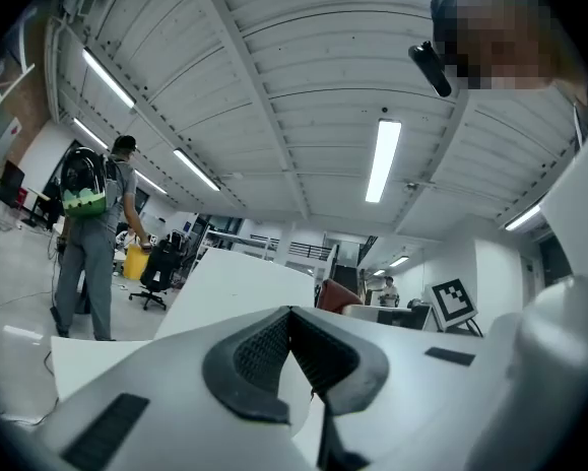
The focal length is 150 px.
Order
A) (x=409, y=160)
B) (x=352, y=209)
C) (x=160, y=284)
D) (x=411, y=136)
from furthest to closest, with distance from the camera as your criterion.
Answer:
(x=352, y=209) → (x=160, y=284) → (x=409, y=160) → (x=411, y=136)

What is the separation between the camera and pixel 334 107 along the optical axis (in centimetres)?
135.3

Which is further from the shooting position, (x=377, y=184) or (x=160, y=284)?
(x=160, y=284)

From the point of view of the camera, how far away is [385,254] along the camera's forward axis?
14.823 ft

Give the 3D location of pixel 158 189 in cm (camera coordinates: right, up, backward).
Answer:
(-433.5, 148.8, -379.7)

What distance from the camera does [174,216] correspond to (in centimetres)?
465.9

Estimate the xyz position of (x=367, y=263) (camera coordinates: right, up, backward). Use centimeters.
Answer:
(267.4, -102.3, -528.6)

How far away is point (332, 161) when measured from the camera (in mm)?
2102

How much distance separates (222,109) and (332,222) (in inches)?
119.32

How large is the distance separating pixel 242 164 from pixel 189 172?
165.1 cm

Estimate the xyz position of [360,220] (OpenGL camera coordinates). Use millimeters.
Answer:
(1506, 333, -3343)

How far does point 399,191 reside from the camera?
2.182m

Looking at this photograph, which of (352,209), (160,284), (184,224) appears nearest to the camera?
(160,284)

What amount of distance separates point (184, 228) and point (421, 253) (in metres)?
7.850

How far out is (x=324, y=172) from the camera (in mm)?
2276

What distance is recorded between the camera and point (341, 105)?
130.7cm

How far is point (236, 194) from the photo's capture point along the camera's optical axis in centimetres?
376.8

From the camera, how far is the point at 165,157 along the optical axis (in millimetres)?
2696

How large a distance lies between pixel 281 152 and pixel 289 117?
0.484 meters

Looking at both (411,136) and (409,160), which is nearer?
(411,136)

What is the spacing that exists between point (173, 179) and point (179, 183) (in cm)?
21.9

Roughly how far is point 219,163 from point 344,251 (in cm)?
492.2
